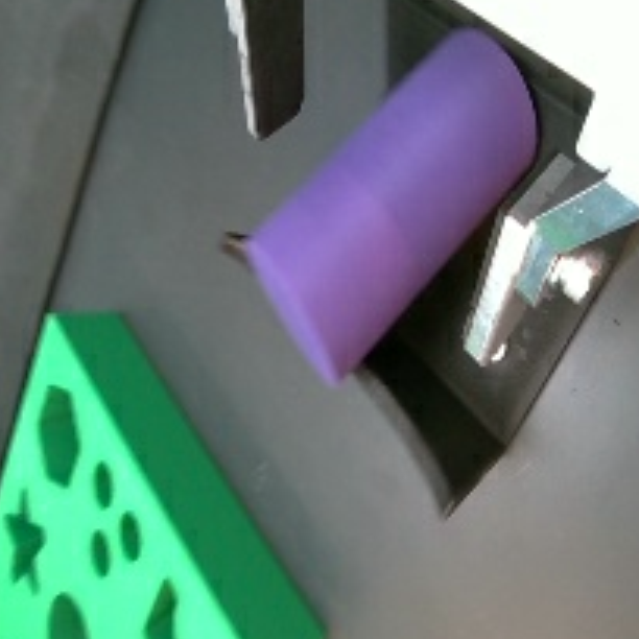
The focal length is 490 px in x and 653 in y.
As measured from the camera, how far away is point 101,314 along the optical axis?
356 millimetres

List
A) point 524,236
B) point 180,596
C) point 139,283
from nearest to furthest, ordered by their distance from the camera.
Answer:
1. point 524,236
2. point 180,596
3. point 139,283

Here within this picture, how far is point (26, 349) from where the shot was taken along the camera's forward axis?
1.399 ft

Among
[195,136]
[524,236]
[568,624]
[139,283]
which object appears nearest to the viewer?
[524,236]

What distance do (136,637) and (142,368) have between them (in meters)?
0.125

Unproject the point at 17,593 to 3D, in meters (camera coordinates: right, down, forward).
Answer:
(-0.214, 0.146, 0.356)

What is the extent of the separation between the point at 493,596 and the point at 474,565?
0.012 metres

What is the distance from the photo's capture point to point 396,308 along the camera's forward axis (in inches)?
6.56

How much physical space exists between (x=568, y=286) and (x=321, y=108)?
0.148 m

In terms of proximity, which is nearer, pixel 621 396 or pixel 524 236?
pixel 524 236

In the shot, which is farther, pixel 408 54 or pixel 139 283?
pixel 139 283

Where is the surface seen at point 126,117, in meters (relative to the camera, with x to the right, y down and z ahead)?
(-0.141, -0.111, 0.360)

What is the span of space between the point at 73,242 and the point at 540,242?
38.4 cm

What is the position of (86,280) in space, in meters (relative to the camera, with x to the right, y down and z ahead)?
(-0.183, -0.023, 0.390)

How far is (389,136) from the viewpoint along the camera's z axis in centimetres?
16.3

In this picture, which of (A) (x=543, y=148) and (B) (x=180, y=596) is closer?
(A) (x=543, y=148)

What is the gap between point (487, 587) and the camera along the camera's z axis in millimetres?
220

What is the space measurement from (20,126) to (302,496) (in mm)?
289

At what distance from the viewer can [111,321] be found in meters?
0.356

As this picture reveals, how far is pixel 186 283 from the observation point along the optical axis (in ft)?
1.073

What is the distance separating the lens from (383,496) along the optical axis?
249mm

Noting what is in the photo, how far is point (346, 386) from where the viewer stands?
0.261 meters
